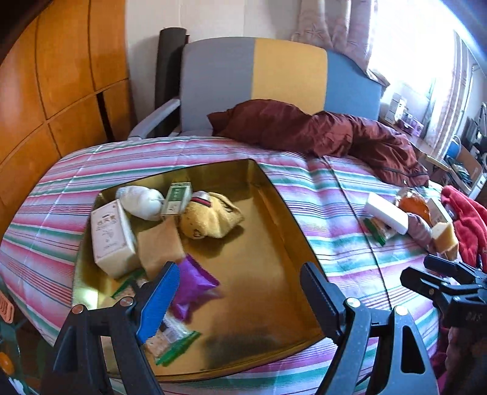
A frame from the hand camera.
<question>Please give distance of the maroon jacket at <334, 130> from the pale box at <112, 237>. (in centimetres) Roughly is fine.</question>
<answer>I'd say 46 cm.</answer>
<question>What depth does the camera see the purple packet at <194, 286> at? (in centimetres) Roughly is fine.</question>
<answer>Around 18 cm.</answer>
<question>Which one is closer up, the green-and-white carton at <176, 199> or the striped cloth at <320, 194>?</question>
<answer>Closer: the green-and-white carton</answer>
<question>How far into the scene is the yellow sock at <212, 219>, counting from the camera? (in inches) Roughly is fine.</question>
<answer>Around 9 in.</answer>
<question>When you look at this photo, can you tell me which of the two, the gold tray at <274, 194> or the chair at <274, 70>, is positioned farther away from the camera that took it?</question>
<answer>My answer is the chair.</answer>
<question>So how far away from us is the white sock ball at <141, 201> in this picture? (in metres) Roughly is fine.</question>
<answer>0.24 m from the camera.</answer>
